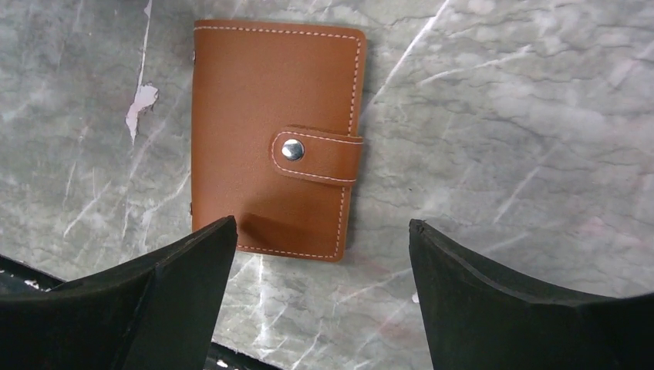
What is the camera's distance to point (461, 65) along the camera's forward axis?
0.469 ft

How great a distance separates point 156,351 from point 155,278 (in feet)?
0.062

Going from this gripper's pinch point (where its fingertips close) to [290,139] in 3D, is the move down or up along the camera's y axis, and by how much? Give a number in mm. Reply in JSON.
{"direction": "up", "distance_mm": 38}

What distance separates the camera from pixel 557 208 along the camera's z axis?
0.146 meters

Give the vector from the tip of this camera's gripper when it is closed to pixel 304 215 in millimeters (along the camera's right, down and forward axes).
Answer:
(-8, -4, 7)

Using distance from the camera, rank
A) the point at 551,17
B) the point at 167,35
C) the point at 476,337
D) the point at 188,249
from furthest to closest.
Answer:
the point at 167,35 → the point at 551,17 → the point at 188,249 → the point at 476,337

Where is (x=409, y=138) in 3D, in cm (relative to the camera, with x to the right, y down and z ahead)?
(3.5, -2.1, 15.3)

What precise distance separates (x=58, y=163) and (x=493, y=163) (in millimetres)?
237

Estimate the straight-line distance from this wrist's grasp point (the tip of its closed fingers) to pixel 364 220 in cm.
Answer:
2.6

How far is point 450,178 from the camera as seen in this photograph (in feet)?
0.501

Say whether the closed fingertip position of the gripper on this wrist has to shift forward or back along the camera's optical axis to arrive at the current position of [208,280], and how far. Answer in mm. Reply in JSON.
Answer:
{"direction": "back", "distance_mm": 32}

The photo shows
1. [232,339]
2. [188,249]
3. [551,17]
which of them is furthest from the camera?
[232,339]

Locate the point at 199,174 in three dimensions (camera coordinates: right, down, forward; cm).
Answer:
(-6.5, -0.4, 16.3)

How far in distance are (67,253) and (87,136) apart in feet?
0.254

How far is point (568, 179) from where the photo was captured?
0.469 ft

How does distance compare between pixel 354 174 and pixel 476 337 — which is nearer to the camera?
pixel 476 337

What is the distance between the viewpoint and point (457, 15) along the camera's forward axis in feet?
0.458

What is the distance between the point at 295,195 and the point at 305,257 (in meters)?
0.030

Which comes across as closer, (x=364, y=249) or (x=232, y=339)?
(x=364, y=249)

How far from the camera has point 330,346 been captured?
0.182 metres

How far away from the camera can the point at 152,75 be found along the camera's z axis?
0.565 feet

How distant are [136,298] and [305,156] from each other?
8.8 cm

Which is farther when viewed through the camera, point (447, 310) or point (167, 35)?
point (167, 35)

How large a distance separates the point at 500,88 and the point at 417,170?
0.161 ft

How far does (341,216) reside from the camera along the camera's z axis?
0.153 metres

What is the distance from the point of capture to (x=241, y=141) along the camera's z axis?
156mm

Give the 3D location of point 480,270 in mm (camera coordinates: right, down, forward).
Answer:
(38, 23, 87)
